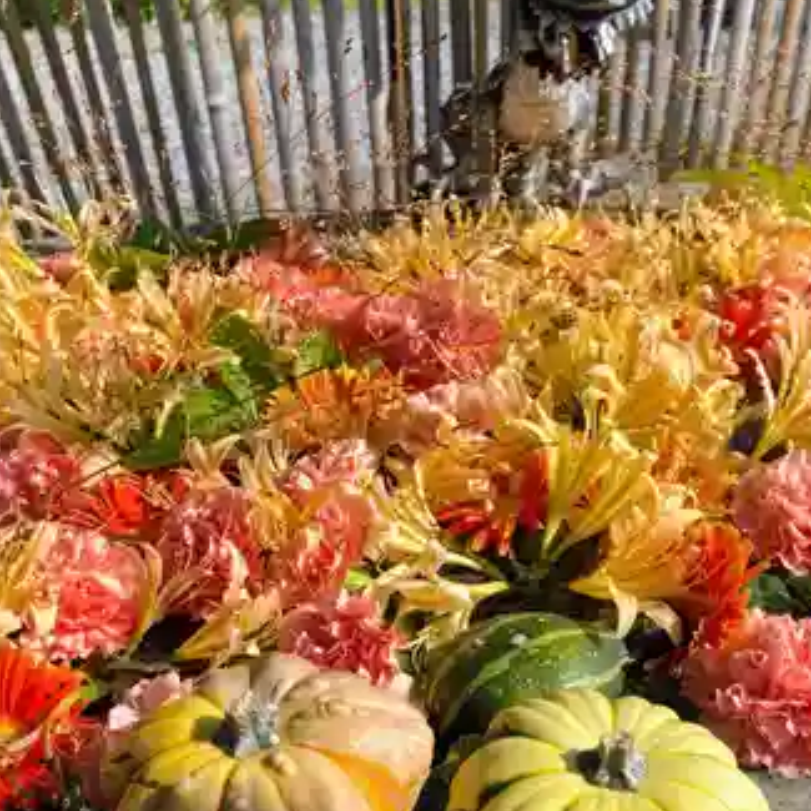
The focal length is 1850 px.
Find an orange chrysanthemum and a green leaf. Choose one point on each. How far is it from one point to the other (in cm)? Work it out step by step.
Orange chrysanthemum: pixel (335, 405), depth ≈ 74.2 cm
Green leaf: pixel (200, 420), depth ≈ 74.9 cm
Difference in the image plane ≈ 5.5 cm
Depth difference = 74.9 − 74.2 = 0.7 cm
Total distance = √(difference in the image plane² + depth difference²) = √(5.5² + 0.7²) = 5.5 cm
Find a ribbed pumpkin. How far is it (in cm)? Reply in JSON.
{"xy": [263, 802], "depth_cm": 58.5}
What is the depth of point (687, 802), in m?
0.59
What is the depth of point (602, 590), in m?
0.68
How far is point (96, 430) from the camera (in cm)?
73.8
